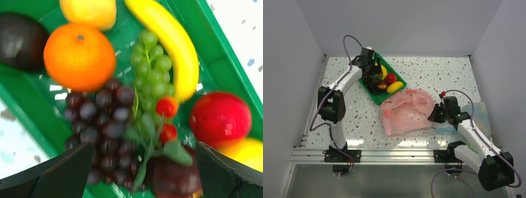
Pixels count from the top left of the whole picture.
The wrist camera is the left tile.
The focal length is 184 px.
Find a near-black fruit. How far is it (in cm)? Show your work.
Pixel: (20, 40)
Edges: (17, 68), (26, 15)
Apparent size = √((26 - 17)² + (68 - 15)²) = 54 px
Physical size ≈ 5.5 cm
Depth = focal length · physical size / apparent size = 184 · 5.5 / 54 = 18.7 cm
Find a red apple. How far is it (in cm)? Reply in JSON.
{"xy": [220, 118], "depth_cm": 21.3}
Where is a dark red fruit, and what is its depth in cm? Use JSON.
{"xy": [176, 176], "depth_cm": 19.5}
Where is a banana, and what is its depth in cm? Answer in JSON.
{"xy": [168, 42], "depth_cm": 23.0}
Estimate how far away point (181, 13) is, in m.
0.242
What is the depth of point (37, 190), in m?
0.076
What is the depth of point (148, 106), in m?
0.221
